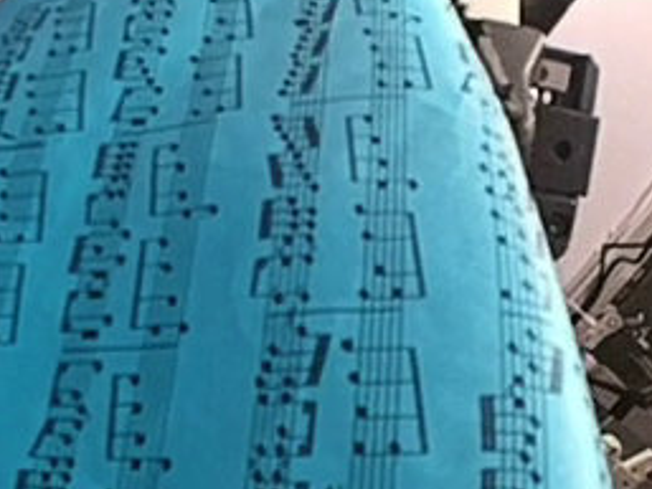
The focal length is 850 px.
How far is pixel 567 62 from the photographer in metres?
0.268

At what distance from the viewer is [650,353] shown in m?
0.772

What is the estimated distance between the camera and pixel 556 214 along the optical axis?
0.861 feet

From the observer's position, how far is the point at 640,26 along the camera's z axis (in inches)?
28.61

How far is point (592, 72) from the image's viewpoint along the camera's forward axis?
0.884 ft

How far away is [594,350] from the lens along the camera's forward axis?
776 mm

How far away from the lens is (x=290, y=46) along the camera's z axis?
17.9 centimetres
